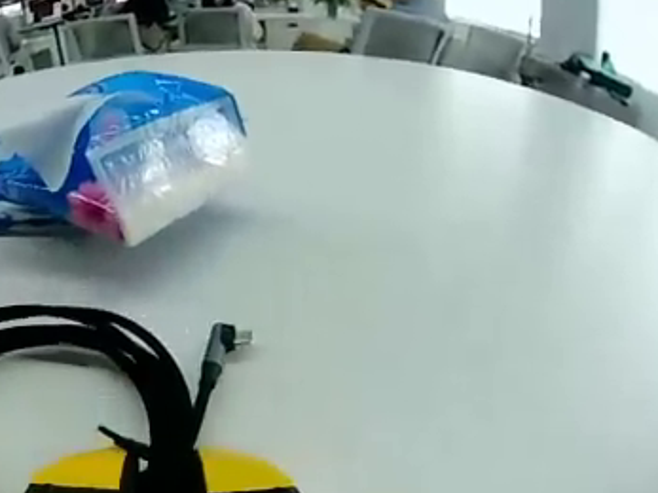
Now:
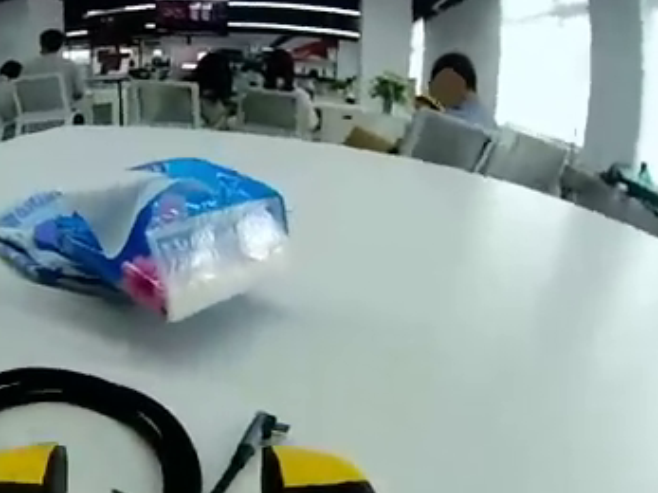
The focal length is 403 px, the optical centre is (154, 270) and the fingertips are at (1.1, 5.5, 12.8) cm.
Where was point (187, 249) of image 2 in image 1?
[135, 163]
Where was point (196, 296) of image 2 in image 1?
[152, 214]
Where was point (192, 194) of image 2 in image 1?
[132, 106]
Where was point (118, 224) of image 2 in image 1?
[58, 154]
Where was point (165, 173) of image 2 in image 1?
[103, 92]
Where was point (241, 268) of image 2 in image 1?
[198, 175]
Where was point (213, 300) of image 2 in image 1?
[172, 217]
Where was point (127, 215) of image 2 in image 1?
[67, 141]
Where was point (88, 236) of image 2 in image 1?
[30, 174]
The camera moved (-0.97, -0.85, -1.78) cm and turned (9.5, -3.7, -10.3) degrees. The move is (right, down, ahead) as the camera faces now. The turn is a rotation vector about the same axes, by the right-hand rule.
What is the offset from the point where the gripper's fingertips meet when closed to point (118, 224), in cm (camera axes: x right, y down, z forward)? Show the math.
Same point in image 1: (58, 154)
Lens distortion: too large to triangulate
Estimated depth ≈ 23.8 cm
Right of the camera = (x − centre x) × depth / focal length = (118 − 154) × 23.8 / 403 = -2.1 cm
Down from the camera = (y − centre y) × depth / focal length = (224 − 270) × 23.8 / 403 = -2.7 cm
Offset = (right, down, depth) − fingertips = (-2.1, -2.7, 23.8) − (1.1, 5.5, 12.8) = (-3.2, -8.2, 11.0) cm
Would the fingertips close on that exact spot? no
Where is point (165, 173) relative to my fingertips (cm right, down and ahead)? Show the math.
Same point in image 1: (103, 92)
Lens distortion: too large to triangulate
Estimated depth ≈ 25.1 cm
Right of the camera ≈ 0.7 cm
Down from the camera ≈ -6.2 cm
Offset = (right, down, depth) − fingertips = (0.7, -6.2, 25.1) − (1.1, 5.5, 12.8) = (-0.4, -11.7, 12.3) cm
Would the fingertips close on that exact spot? no
